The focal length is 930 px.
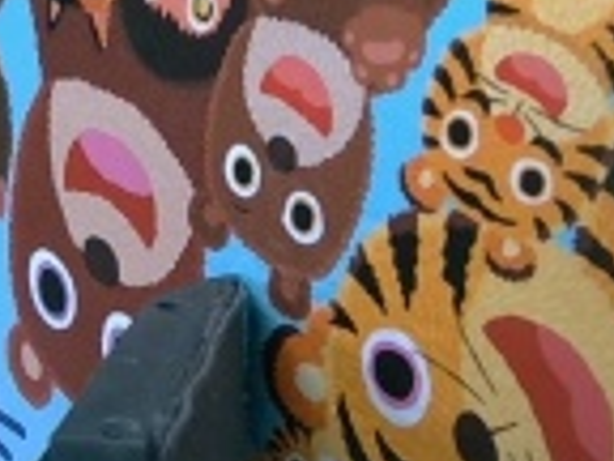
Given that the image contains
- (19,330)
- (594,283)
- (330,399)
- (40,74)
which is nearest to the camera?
(594,283)

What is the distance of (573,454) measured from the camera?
0.253 feet

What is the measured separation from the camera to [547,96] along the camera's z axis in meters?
0.074

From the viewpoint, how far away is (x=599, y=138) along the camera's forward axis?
7.2 centimetres

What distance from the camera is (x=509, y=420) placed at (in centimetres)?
8.1

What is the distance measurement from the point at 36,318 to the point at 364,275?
0.074 m

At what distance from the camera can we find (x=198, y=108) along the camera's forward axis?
0.101 m

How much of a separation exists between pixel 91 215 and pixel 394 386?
5.4 cm

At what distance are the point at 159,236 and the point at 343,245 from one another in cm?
3.0

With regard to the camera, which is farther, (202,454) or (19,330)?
(19,330)

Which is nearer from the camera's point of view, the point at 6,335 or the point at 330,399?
the point at 330,399

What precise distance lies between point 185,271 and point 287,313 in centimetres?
1.8

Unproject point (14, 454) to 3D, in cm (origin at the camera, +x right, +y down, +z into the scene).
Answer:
(-5.0, 3.9, 16.3)

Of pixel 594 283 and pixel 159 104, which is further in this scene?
pixel 159 104

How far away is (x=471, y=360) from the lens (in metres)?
0.083

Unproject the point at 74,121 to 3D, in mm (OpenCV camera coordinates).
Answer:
(-30, -14, 124)

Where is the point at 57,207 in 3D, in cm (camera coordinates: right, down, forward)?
(-3.4, -0.3, 13.2)

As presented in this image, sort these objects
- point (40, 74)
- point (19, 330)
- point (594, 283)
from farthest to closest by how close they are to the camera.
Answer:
1. point (19, 330)
2. point (40, 74)
3. point (594, 283)

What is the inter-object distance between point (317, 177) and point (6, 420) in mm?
97

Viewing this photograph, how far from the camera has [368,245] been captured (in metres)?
0.089

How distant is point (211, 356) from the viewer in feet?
0.285

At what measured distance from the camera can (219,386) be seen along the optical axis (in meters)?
0.088
